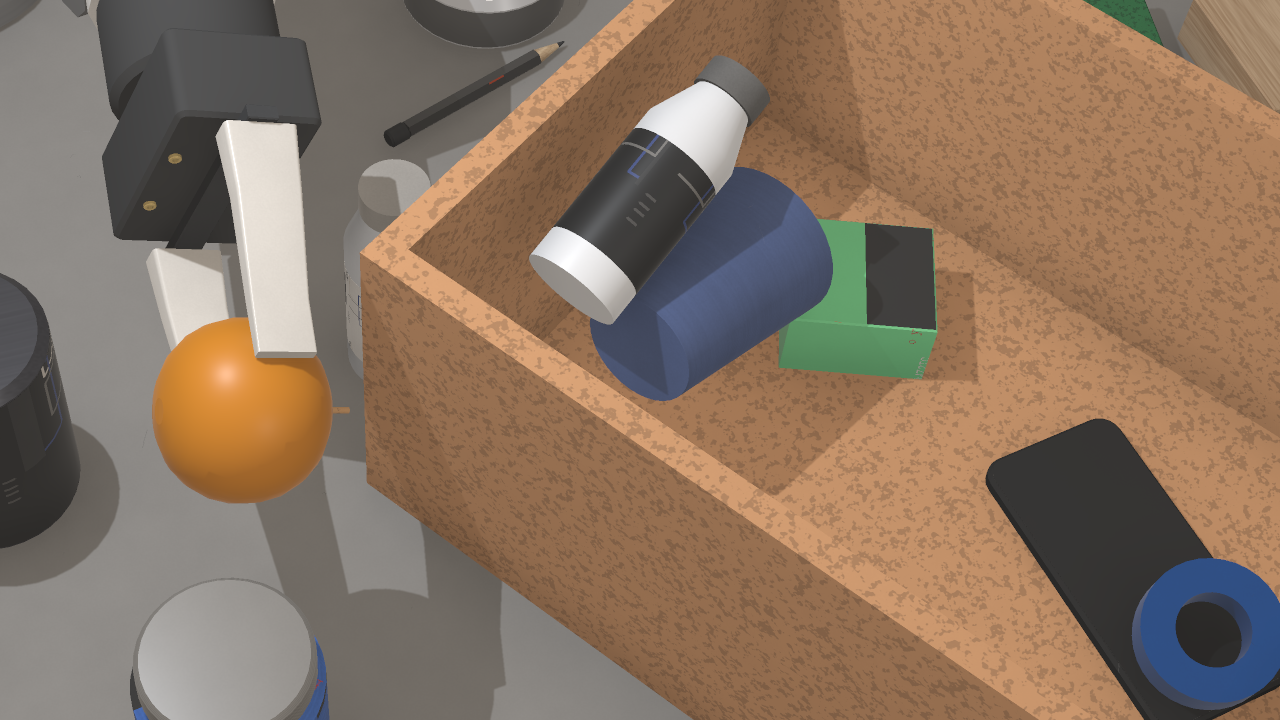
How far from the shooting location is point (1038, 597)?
38.64 inches

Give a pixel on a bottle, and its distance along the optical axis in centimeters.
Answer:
[650,192], 90.0 centimeters

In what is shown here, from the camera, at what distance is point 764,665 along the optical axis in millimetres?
864

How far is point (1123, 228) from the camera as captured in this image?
101.2 centimetres

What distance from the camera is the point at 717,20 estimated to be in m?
0.990

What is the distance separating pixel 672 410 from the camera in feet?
3.346

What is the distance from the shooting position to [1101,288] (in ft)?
3.441

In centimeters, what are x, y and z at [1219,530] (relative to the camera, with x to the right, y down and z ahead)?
(26.1, 7.7, 100.9)

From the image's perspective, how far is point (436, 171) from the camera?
1089mm

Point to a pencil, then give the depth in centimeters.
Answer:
(467, 95), 110.7 centimeters

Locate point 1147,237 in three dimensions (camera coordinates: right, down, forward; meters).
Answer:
(0.228, -0.055, 1.007)

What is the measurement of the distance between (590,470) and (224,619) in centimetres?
14.7

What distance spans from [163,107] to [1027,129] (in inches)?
15.56

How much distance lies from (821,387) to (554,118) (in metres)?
0.211

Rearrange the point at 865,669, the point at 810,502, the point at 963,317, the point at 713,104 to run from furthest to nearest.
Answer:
1. the point at 963,317
2. the point at 810,502
3. the point at 713,104
4. the point at 865,669

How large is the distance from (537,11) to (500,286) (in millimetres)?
223

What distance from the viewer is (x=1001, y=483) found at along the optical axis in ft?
3.291

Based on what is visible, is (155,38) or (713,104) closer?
(155,38)

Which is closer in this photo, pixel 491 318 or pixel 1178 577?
pixel 491 318
